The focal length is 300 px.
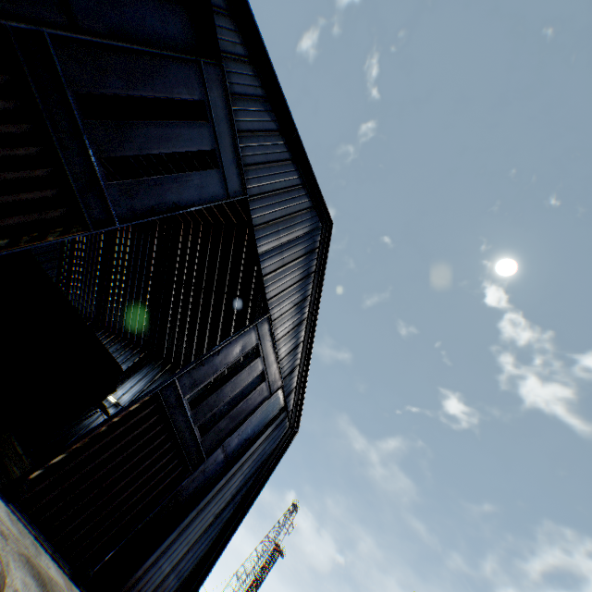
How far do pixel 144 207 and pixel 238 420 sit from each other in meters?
10.3

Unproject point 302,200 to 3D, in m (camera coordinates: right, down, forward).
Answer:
(0.37, -5.15, 15.93)

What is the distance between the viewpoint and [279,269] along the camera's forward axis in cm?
1529

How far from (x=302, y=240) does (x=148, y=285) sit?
20941 mm

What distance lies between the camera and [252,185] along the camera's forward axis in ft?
42.4

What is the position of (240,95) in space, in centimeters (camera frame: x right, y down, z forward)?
(-219, -795, 1176)

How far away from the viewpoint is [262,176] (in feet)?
43.7

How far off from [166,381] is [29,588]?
5.95m

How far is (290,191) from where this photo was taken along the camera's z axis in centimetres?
1505

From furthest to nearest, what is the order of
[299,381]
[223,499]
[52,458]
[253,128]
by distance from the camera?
[299,381]
[223,499]
[253,128]
[52,458]

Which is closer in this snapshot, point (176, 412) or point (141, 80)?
point (141, 80)

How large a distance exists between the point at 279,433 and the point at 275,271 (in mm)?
9743

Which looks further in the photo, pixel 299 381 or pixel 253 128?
pixel 299 381

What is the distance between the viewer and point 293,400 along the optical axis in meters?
18.2

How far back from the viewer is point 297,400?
18594 millimetres

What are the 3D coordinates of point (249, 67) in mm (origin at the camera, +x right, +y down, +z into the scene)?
(-1873, -9179, 11867)

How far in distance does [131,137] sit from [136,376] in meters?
23.9

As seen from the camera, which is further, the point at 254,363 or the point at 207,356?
the point at 254,363

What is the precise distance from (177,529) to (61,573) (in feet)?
16.2

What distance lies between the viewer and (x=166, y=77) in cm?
927

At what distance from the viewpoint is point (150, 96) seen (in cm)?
896

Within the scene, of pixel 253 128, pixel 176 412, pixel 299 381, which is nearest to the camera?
pixel 176 412

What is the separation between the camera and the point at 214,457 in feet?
44.6
